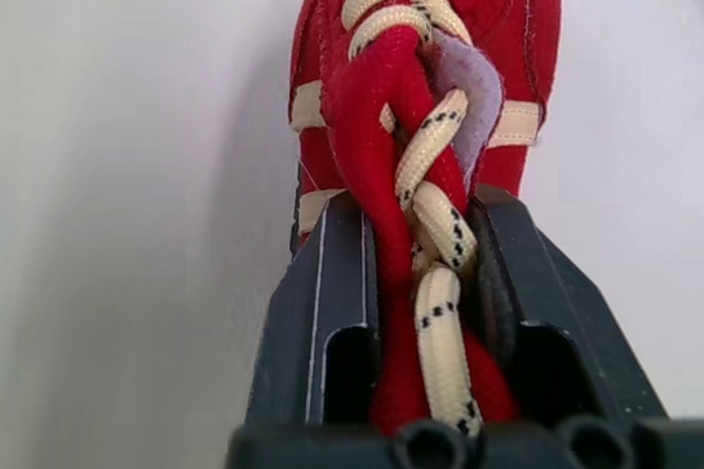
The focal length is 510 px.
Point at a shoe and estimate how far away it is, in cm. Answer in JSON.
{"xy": [424, 53], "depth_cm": 8.3}
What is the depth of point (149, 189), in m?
0.160
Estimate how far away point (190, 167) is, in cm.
16.8
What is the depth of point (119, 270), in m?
0.146
